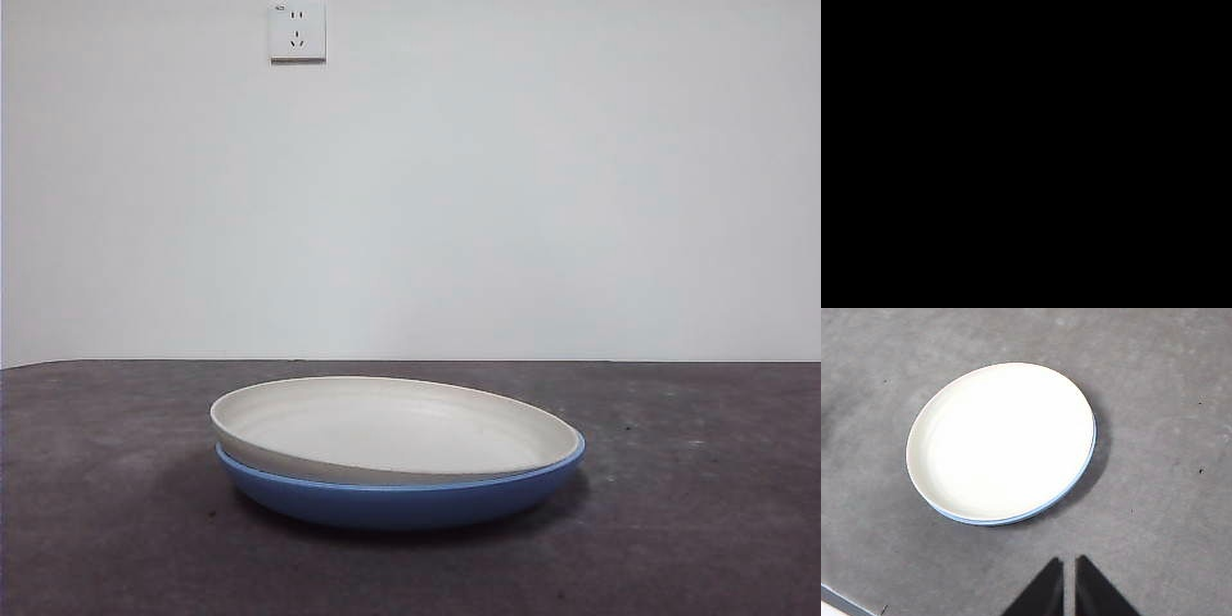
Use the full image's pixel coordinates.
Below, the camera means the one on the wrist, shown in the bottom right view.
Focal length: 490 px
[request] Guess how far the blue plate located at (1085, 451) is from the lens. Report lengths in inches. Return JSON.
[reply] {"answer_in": 19.8}
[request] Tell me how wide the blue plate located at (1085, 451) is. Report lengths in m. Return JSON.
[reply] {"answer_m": 0.201}
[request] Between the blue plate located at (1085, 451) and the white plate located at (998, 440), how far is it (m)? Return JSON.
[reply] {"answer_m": 0.106}
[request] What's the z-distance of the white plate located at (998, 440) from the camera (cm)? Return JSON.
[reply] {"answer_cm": 54.6}
